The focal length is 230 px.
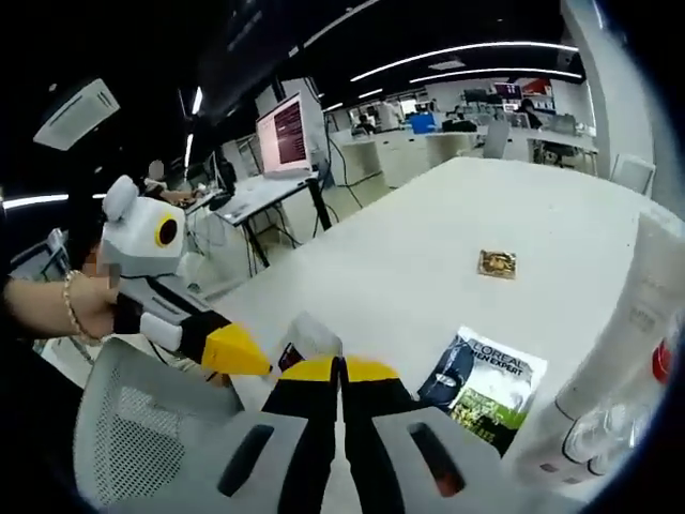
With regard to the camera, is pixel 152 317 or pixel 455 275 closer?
pixel 152 317

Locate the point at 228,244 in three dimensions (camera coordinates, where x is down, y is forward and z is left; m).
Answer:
(-0.102, 1.569, 0.832)

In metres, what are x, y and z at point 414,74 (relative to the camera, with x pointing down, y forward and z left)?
(-4.483, 3.945, -1.849)

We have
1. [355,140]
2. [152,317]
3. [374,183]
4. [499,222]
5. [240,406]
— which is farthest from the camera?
[374,183]

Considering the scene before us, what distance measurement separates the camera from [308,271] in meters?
0.44

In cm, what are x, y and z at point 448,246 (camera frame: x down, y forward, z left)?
(-2.0, 36.8, -19.4)

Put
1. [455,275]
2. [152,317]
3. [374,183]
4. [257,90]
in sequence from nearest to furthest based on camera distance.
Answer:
1. [152,317]
2. [455,275]
3. [257,90]
4. [374,183]

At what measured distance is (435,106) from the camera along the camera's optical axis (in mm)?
4315

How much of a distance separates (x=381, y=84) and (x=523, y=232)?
569.3 centimetres

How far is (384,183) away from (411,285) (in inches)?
131.24

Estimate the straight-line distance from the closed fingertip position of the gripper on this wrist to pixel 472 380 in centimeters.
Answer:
13.9

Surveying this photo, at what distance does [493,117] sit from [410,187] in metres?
4.96

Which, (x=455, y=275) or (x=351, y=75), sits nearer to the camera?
(x=455, y=275)

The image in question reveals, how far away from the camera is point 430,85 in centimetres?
406.4

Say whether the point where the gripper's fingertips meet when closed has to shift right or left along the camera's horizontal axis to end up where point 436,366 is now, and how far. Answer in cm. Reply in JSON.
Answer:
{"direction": "right", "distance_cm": 8.8}

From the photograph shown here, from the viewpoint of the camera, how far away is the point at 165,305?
126 mm

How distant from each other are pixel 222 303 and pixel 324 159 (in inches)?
149.42

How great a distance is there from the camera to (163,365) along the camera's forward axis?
0.581ft

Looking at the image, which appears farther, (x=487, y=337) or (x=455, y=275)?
(x=455, y=275)

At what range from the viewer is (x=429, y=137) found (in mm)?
2166

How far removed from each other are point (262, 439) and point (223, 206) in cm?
76.5

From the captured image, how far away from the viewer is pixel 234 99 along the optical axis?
52.3cm

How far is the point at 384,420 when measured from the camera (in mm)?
53

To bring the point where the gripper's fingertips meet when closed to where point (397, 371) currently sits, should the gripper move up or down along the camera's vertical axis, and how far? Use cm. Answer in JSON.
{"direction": "down", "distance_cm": 6.4}

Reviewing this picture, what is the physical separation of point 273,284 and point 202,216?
1.42m

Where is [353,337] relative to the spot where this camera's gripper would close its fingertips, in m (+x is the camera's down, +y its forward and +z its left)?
(0.044, 0.143, -0.007)

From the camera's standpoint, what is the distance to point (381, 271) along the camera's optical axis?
14.60 inches
